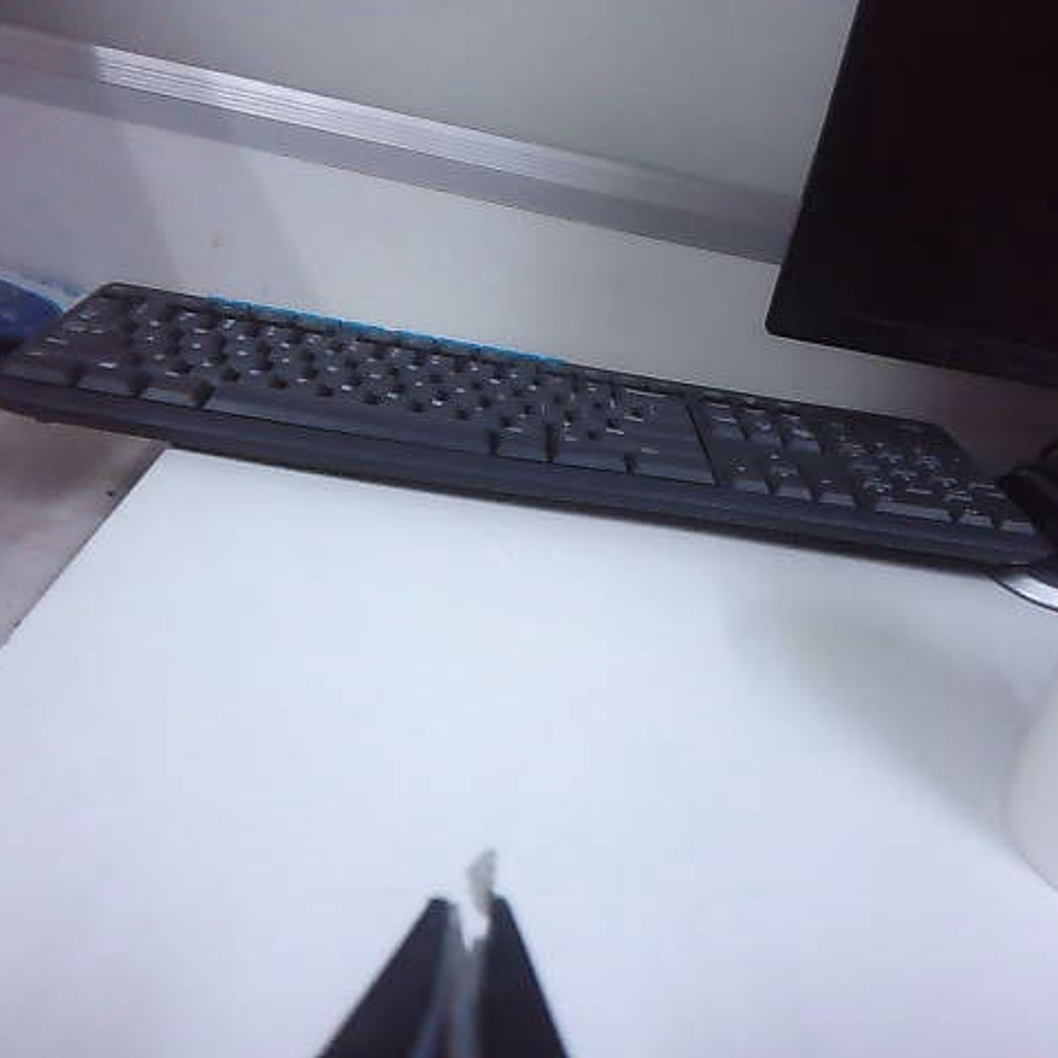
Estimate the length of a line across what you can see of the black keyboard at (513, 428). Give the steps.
Actual size ≈ 42.6 cm
Endpoints: (26, 343), (1034, 519)
Apparent size = √((1034 - 26)² + (519 - 343)²) = 1023 px
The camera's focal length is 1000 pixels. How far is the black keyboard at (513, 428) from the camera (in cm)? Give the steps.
Depth = focal length · actual size / apparent size = 1000 · 42.6 / 1023 = 41.6 cm
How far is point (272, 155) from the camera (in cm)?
54.7
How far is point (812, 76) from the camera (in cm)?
54.4
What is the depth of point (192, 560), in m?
0.328
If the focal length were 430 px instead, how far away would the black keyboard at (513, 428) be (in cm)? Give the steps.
Depth = focal length · actual size / apparent size = 430 · 42.6 / 1023 = 17.9 cm
